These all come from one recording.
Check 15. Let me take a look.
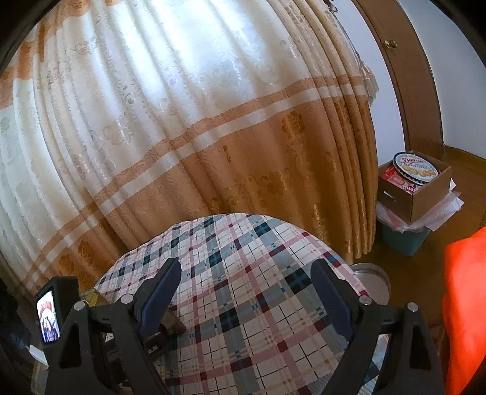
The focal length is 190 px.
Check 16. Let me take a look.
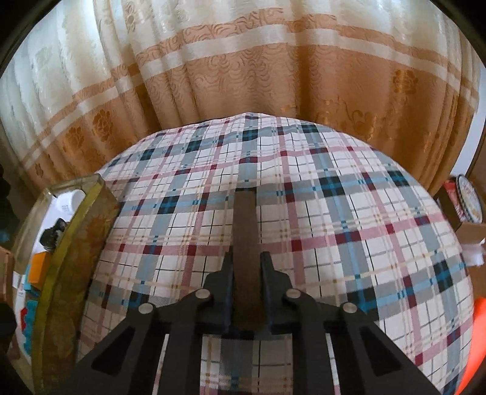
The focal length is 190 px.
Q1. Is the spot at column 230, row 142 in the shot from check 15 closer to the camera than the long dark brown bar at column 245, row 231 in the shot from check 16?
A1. No.

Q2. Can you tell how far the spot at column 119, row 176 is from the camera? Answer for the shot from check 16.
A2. 9.5 inches.

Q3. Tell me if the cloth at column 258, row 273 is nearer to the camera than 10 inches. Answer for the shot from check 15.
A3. Yes.

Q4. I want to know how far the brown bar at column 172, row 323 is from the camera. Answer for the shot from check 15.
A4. 6.8 inches.

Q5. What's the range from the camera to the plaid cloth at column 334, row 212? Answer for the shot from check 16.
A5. 5.6 inches.

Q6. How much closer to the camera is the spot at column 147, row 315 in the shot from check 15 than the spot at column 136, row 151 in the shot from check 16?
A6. 8.2 inches.

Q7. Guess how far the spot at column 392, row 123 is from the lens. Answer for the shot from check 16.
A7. 14.2 inches.

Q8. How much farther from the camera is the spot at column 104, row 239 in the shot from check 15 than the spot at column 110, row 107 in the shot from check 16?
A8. 3.8 inches.

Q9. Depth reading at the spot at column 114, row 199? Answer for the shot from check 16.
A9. 7.3 inches.

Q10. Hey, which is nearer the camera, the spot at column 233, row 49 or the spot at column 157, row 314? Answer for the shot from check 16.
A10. The spot at column 157, row 314.

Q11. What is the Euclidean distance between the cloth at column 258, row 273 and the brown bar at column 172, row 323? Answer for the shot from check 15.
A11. 4.6 inches.

